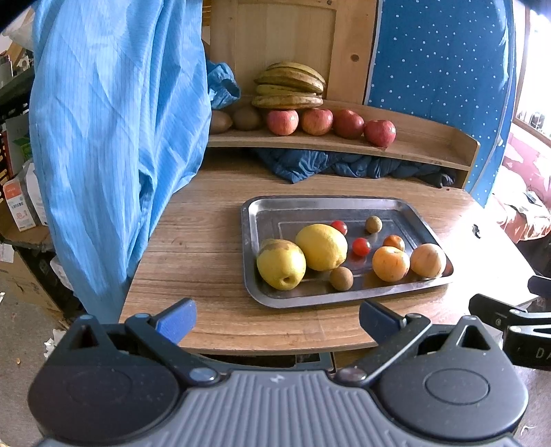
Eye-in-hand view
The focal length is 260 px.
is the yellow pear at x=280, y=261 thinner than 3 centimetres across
no
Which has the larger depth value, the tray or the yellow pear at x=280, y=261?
the tray
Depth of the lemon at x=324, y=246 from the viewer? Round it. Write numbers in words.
twenty-seven centimetres
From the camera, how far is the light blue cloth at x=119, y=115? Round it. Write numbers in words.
twenty-two centimetres
